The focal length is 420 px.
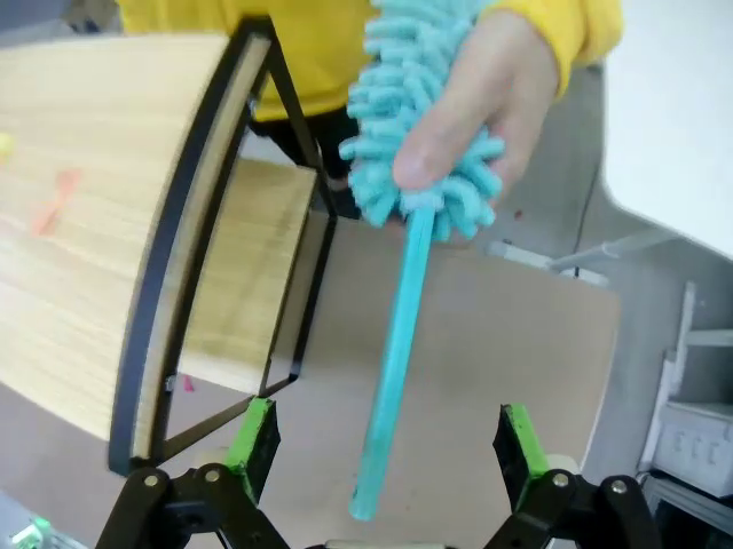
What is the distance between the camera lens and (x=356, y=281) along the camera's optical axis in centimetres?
49.6

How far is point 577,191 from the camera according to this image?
1.281 meters

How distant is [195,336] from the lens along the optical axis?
0.352 meters

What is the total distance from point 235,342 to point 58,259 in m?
0.178

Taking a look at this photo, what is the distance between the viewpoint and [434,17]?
0.150m

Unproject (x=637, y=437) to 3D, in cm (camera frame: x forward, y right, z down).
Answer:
(120.1, 100.7, 54.2)

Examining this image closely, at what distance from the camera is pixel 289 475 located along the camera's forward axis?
1.588ft

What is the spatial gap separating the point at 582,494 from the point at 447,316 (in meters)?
0.388

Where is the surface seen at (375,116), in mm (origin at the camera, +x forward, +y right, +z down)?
(154, 7, -67)

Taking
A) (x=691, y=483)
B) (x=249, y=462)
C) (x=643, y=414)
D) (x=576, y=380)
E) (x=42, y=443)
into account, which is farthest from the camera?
(x=643, y=414)

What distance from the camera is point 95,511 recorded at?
529 millimetres

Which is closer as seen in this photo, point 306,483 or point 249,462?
point 249,462

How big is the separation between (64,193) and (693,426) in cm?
159.2

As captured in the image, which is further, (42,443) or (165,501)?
(42,443)

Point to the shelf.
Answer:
(102, 286)

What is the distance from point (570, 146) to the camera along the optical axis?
4.254ft

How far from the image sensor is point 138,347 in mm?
165

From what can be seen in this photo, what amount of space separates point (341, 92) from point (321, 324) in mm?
312

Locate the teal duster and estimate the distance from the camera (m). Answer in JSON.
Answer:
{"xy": [387, 114], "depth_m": 0.152}
